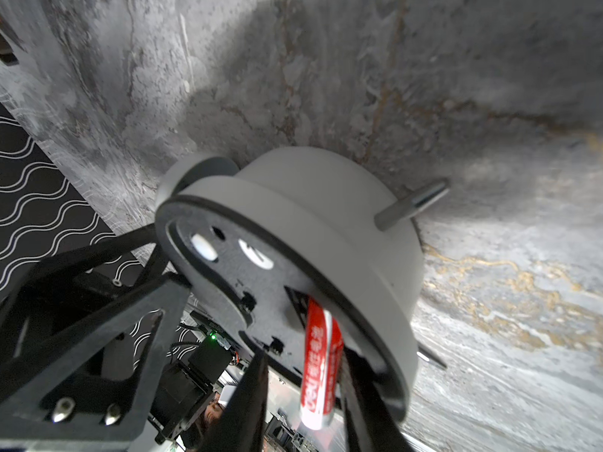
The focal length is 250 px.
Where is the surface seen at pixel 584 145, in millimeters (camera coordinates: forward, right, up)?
(59, 69, 18)

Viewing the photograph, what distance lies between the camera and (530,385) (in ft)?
0.385

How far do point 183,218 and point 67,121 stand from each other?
30.1 cm

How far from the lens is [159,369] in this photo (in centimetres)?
13.1

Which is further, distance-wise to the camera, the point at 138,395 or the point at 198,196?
the point at 138,395

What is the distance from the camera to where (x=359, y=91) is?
0.082 metres

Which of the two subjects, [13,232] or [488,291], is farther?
[13,232]

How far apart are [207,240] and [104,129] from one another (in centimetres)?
21.7

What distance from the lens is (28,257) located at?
19.28 inches

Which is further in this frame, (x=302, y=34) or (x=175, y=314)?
(x=175, y=314)

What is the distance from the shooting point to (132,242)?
0.159 meters

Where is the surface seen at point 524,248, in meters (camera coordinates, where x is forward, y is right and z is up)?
(0.082, 0.074, -0.007)

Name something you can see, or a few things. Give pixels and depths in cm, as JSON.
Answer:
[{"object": "red battery", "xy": [320, 363], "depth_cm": 8.0}]

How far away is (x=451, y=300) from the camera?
0.371 ft

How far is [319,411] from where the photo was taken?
0.285 ft

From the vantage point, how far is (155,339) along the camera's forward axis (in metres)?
0.128

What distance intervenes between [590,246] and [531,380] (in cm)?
7.8

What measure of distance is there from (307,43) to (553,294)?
11.6cm
